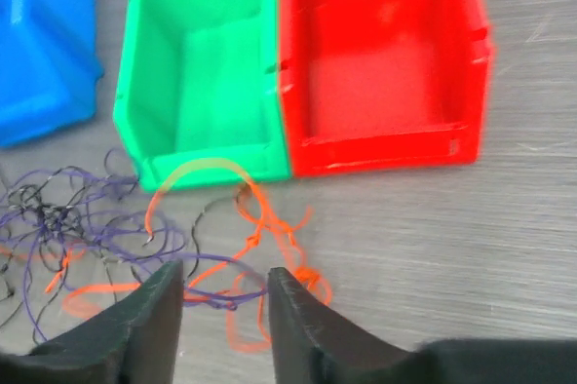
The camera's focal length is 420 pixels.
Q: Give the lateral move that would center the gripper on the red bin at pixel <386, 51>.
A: 0.124m right
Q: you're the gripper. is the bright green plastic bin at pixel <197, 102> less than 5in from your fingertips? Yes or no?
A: No
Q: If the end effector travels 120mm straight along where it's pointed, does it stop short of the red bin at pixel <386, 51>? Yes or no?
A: Yes
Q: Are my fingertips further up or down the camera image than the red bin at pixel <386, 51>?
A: Down
